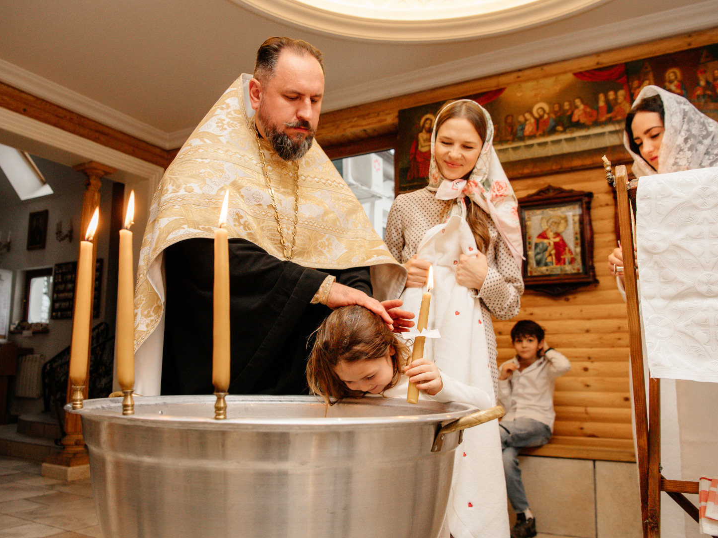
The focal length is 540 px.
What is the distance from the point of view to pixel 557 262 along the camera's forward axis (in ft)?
14.0

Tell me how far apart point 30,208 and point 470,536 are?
10.0m

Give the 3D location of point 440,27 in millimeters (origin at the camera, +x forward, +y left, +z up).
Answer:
(4386, -658, 1960)

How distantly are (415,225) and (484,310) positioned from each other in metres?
0.43

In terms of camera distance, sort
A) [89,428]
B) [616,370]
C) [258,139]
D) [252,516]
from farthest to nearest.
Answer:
1. [616,370]
2. [258,139]
3. [89,428]
4. [252,516]

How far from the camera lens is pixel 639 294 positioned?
4.76ft

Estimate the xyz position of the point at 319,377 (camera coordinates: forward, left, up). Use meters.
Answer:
(1.35, 0.10, -0.27)

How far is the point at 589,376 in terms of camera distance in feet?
13.4

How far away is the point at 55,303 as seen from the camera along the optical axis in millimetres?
8370

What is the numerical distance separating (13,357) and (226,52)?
6.98 metres

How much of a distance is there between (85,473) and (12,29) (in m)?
3.92

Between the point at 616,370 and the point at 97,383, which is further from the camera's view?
the point at 97,383

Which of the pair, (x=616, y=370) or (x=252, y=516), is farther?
(x=616, y=370)

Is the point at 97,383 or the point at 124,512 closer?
the point at 124,512

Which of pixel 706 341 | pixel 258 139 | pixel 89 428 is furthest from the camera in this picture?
pixel 258 139

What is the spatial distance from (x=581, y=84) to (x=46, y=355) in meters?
8.47

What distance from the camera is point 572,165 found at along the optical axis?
169 inches

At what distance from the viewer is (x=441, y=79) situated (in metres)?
4.92

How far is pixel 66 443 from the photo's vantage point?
16.5ft

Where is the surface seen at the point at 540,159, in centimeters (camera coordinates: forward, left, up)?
(441, -147, 89)

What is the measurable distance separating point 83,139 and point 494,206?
4.85 m

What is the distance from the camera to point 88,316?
712 millimetres

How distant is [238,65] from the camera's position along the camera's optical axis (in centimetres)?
487
